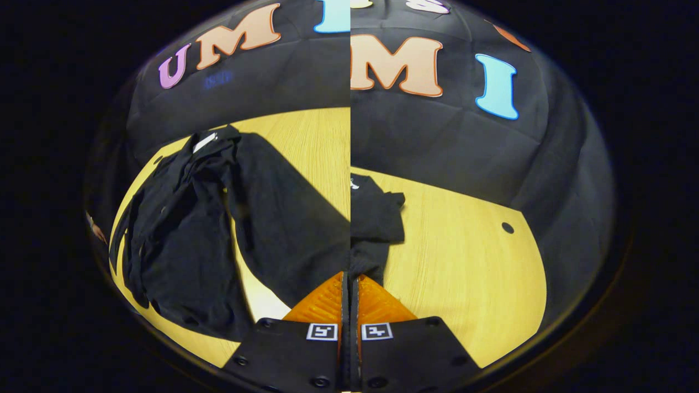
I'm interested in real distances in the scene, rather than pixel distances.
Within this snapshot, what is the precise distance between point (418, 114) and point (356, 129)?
0.24 m

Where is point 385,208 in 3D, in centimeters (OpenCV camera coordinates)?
(7.3, 2.7, 36.4)

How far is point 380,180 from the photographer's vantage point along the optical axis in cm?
58.9

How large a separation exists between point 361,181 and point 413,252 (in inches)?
9.94

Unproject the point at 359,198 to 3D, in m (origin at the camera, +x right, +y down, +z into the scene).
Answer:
(0.021, 0.005, 0.395)

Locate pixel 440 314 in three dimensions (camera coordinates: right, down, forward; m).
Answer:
(0.157, 0.219, 0.213)

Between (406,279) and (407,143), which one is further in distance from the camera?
(407,143)

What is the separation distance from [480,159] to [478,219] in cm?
26.1

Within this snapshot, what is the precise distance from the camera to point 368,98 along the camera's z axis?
58.9 centimetres

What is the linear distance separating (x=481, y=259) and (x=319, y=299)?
15.51 inches

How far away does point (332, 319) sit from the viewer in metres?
0.07

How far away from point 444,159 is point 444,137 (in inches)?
3.55

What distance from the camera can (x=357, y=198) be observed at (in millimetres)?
397

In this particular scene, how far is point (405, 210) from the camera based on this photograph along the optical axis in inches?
17.51

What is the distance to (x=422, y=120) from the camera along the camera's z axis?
0.55 metres

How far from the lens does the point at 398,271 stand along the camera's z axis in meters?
0.29

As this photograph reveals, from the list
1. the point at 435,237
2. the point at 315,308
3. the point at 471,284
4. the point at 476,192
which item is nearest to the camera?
the point at 315,308

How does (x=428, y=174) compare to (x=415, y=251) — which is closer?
(x=415, y=251)

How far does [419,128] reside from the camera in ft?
1.86

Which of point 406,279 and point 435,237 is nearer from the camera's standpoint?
point 406,279

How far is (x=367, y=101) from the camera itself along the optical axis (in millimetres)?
597

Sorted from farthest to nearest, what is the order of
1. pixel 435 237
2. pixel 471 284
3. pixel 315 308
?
1. pixel 435 237
2. pixel 471 284
3. pixel 315 308

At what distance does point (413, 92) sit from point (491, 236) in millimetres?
567
